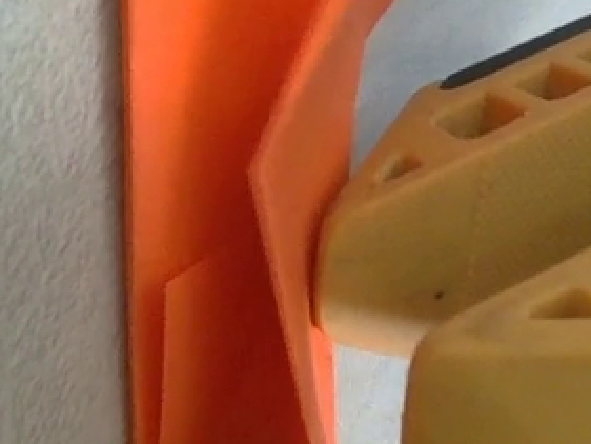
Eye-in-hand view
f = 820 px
Prompt: Guess how far the half-folded orange paper near column 213, row 32 is from the lens. Answer in inches. No need to be exact.
Response: approximately 3 inches

Prompt: Compare the spot at pixel column 526, row 55 with the spot at pixel column 41, row 371: which one is closer to the camera?
Response: the spot at pixel column 41, row 371

Prompt: What's farther from the viewpoint: the spot at pixel column 123, row 217 or the spot at pixel column 526, row 108?
Response: the spot at pixel column 526, row 108

Prompt: Could you check which is nearer to the camera, the spot at pixel column 87, row 371 or the spot at pixel column 400, row 295?
Response: the spot at pixel column 87, row 371

Prompt: Depth estimate for the spot at pixel column 99, row 148, please. Answer in inches. No need to be exact.
Response: approximately 3 inches

Prompt: Quick check: how far is the spot at pixel column 526, row 55 from the half-folded orange paper near column 213, row 32? Answer in inches. No need to be exact.
Response: approximately 2 inches

